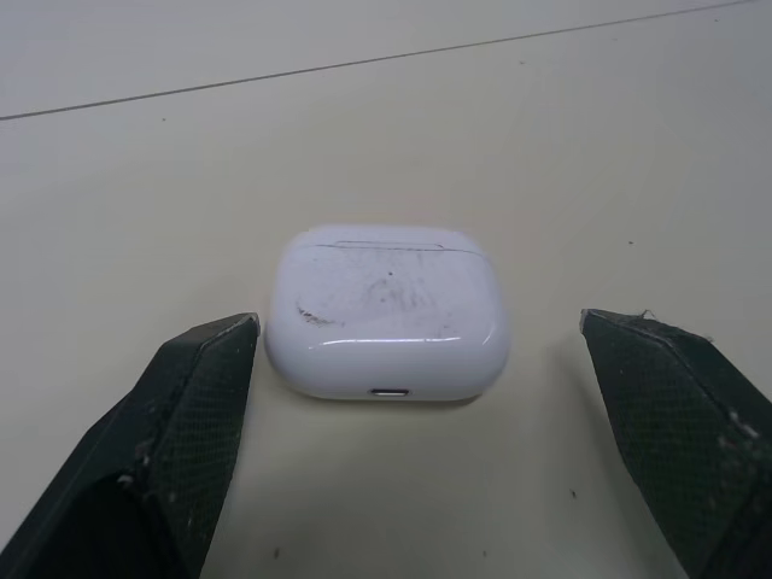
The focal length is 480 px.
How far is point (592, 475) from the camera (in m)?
0.095
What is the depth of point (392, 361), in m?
0.091
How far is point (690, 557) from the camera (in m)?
0.065
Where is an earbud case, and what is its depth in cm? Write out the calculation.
Location: (386, 311)
Edge pixels: (271, 310), (506, 316)
Apparent span = √((506 − 271)² + (316 − 310)²) = 235 px
Actual span ≈ 4.8 cm
Distance = focal length × actual span / apparent span = 480 × 4.8 / 235 = 9.8 cm
